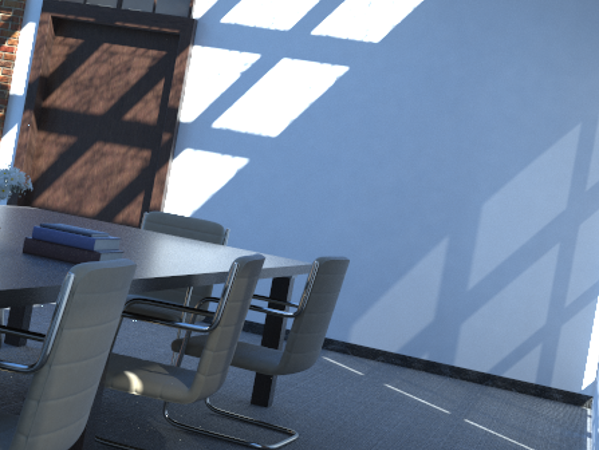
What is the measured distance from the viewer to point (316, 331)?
5.63 meters

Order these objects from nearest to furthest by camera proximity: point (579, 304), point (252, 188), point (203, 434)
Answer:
point (203, 434) < point (579, 304) < point (252, 188)

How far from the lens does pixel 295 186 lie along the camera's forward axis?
31.3ft

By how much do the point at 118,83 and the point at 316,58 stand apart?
1735 millimetres

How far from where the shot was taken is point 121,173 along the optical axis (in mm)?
9932

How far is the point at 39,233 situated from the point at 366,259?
5471 mm

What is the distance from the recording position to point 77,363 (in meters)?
3.11

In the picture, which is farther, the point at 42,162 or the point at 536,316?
the point at 42,162

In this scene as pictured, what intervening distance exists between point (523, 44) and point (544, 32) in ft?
0.58

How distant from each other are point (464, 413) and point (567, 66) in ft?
9.52

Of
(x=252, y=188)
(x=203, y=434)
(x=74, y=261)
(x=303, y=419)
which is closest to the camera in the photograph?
(x=74, y=261)

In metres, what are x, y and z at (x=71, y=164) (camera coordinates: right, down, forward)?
(-1.95, -0.52, 10.04)

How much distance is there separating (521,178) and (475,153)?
394mm

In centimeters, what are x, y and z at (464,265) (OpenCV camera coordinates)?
(124, 30, 922)

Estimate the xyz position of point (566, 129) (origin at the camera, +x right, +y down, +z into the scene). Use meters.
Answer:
(1.97, -0.72, 9.06)

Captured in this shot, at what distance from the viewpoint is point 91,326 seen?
10.2 feet

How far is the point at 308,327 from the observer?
551cm

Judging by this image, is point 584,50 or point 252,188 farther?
point 252,188

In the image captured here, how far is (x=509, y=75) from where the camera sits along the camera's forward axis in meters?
9.15

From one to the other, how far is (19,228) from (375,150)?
4578 mm

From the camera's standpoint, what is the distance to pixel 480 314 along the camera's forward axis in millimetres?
9190

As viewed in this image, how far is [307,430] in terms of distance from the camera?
6.15 metres

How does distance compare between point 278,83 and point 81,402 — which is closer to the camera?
point 81,402
